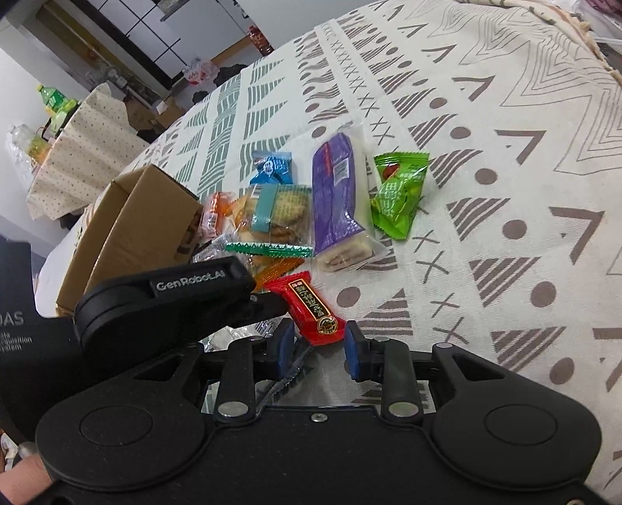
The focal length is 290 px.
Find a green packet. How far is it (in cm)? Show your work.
Position in the image: (396, 194)
Opposite edges: (375, 193), (421, 197)
Span in pixels = √((421 − 375)² + (197 − 193)²) = 46 px
Physical span ≈ 3.0 cm
Depth = focal length × physical span ÷ span in pixels = 290 × 3.0 ÷ 46 = 18.9 cm
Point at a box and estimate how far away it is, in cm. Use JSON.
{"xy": [128, 233], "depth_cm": 22.5}
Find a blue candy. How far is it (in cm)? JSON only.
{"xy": [272, 167], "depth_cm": 25.3}
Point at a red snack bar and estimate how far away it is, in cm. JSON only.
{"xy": [311, 307], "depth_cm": 17.0}
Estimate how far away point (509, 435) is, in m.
0.040
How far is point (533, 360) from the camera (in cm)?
11.6
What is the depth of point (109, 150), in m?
0.764
